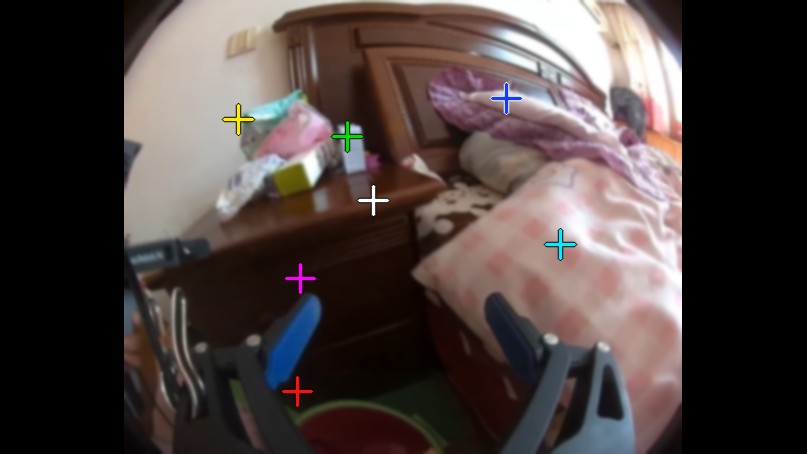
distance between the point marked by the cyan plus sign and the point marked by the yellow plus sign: 67.6 centimetres.
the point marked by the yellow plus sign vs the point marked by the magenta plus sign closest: The point marked by the magenta plus sign.
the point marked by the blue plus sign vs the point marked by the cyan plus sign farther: The point marked by the blue plus sign.
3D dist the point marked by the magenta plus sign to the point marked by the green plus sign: 21.0 centimetres.
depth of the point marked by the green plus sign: 28.7 centimetres.
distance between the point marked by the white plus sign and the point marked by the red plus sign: 45.9 centimetres.
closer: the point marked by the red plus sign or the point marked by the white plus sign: The point marked by the white plus sign.
